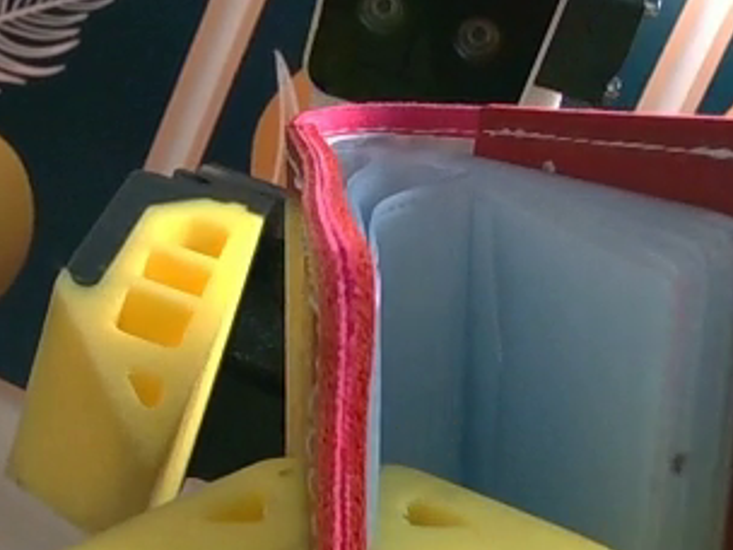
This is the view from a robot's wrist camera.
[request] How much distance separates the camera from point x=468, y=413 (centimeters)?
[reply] ~12.2 centimeters.
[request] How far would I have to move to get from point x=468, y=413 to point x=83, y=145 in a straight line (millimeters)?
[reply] ~726 millimeters.
